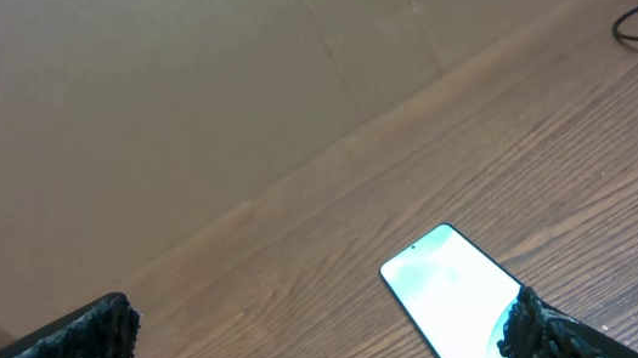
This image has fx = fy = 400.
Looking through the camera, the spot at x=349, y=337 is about 31.3 centimeters away.
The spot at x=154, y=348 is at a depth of 43.9 centimeters.
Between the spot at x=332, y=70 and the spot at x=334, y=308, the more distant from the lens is the spot at x=332, y=70.
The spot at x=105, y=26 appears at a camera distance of 52.0 centimeters.
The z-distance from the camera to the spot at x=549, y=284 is 26.0 centimeters.
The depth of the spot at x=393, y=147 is 52.5 centimeters.
